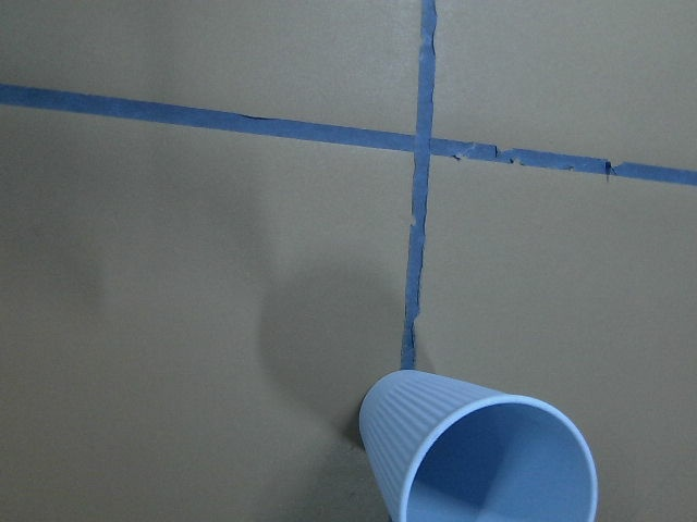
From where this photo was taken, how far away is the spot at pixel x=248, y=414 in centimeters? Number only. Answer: 27.5
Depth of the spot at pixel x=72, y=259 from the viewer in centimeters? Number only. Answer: 25.4
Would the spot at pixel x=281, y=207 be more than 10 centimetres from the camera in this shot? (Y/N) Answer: Y.
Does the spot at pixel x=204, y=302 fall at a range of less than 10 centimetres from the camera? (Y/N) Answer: N.
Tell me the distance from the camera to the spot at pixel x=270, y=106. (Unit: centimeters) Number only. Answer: 27.6
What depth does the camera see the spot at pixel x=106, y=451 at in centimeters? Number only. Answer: 25.9
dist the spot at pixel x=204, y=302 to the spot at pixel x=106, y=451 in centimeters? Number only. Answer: 9.0
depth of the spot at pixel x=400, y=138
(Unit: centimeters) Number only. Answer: 29.3
